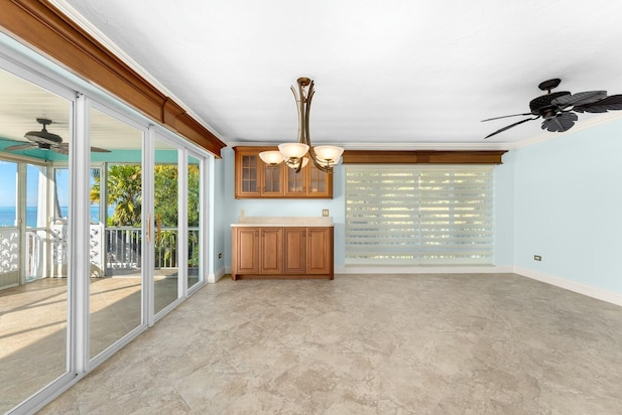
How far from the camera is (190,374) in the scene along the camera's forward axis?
6.77ft

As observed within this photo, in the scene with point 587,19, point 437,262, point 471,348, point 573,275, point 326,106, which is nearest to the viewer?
point 587,19

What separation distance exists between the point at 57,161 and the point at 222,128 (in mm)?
2469

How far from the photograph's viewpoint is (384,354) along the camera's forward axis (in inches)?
92.0

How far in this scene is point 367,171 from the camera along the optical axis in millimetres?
5211

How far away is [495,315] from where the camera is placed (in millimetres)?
3154

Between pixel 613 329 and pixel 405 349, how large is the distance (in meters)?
2.33

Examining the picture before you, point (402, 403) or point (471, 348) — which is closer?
point (402, 403)

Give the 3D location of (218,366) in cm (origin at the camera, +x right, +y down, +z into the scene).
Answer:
(-74, 127, 217)

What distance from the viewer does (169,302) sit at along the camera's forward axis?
3408 mm

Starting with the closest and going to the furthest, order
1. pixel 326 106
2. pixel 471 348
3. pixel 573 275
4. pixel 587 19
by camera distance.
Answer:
pixel 587 19
pixel 471 348
pixel 326 106
pixel 573 275

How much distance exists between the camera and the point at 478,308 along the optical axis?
11.1ft

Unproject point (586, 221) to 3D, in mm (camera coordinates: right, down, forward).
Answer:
(4047, 197, 3893)

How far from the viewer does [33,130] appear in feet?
5.58

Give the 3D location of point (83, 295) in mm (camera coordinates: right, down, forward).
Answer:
(-1689, 653, 2021)

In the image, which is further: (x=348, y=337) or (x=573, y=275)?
(x=573, y=275)

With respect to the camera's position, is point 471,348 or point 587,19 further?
point 471,348

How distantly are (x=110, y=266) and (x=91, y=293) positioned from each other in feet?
1.89

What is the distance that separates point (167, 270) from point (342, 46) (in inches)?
132

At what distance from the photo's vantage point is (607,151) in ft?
11.9

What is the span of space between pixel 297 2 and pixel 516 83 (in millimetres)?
2312

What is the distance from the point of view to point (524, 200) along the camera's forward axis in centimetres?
493

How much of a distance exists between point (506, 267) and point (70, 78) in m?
6.68
